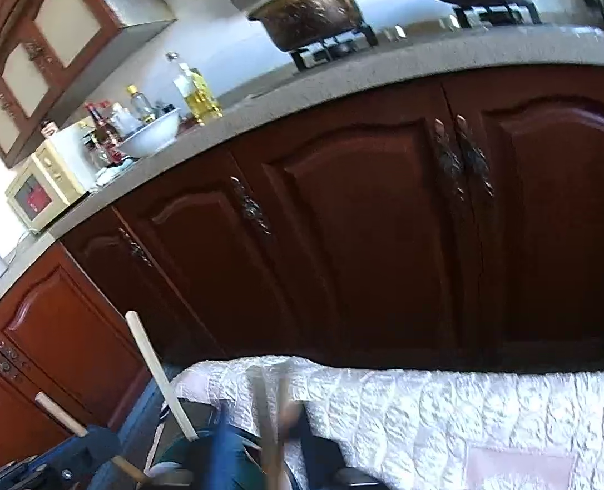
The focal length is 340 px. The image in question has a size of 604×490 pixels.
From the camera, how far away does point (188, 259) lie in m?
0.858

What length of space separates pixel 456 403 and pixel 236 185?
1.870ft

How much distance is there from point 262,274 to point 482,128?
0.578 metres

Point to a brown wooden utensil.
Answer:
(278, 464)

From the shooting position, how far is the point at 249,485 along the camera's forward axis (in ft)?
0.640

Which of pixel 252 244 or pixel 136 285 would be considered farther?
pixel 136 285

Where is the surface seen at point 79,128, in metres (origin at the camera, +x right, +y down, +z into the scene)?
(-0.818, -0.509, 1.076)

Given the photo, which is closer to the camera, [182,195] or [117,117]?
[182,195]

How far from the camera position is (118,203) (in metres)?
0.797

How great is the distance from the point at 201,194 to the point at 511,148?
61.0 centimetres

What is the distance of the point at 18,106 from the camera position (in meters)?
0.986

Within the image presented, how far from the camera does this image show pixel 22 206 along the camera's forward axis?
1178mm

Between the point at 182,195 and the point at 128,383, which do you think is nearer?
the point at 182,195

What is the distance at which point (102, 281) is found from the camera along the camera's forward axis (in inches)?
41.33

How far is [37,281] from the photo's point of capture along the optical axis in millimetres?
882

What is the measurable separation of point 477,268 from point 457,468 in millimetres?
480

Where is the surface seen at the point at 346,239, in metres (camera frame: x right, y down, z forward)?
(0.090, -0.012, 0.688)

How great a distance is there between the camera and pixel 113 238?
0.886 meters

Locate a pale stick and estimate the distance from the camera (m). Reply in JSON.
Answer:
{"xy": [162, 374], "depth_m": 0.189}
